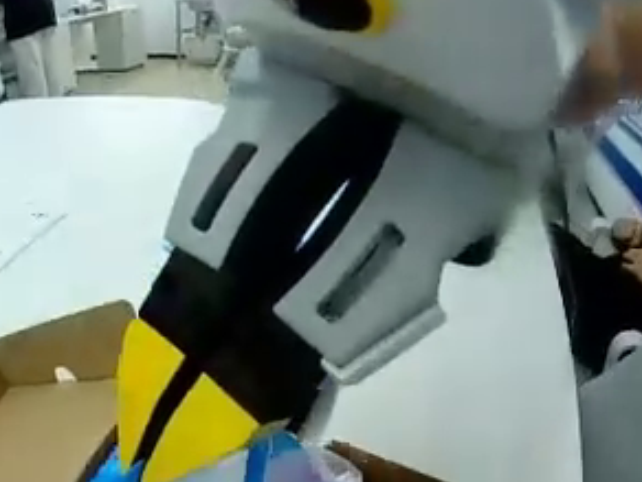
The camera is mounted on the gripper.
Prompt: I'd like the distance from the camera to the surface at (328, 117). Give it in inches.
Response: approximately 4.5 in

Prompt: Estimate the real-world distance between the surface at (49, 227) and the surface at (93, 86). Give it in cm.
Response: approximately 372.5 cm

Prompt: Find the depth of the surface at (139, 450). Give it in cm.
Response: approximately 11.4 cm

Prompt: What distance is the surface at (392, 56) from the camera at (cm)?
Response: approximately 8.5 cm

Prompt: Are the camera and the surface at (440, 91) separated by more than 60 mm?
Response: yes

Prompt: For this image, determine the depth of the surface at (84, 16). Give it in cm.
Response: approximately 350.2 cm

